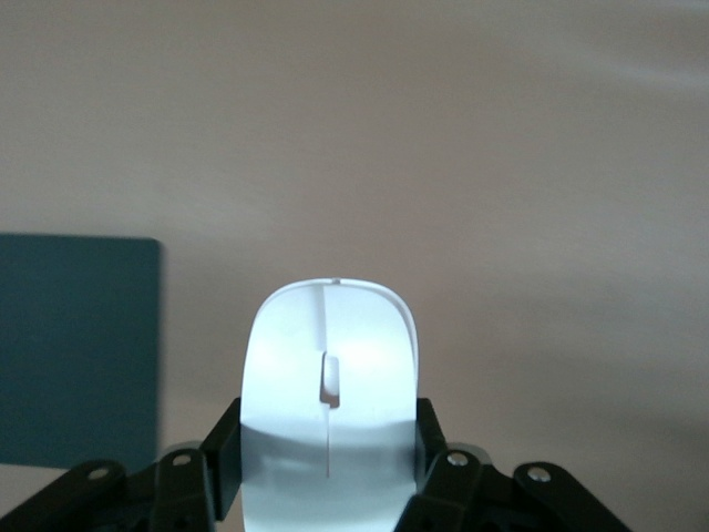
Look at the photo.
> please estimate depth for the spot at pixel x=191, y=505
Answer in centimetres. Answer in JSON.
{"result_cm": 8.8}
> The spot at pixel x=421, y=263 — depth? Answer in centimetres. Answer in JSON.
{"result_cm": 34.5}
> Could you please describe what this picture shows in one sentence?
A white computer mouse sits between the black jaws of a gripper above a plain pale surface, with part of a dark teal rectangular object at the left.
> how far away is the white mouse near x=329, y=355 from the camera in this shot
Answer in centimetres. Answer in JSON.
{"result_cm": 13.9}
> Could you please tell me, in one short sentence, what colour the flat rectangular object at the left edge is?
It is a dark teal colour.
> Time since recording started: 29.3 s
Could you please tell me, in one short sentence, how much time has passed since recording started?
29.3 seconds have passed since recording started.
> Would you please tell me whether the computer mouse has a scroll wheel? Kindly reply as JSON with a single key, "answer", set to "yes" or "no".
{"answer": "yes"}
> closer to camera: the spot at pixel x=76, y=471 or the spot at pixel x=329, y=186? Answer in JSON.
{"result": "spot at pixel x=76, y=471"}
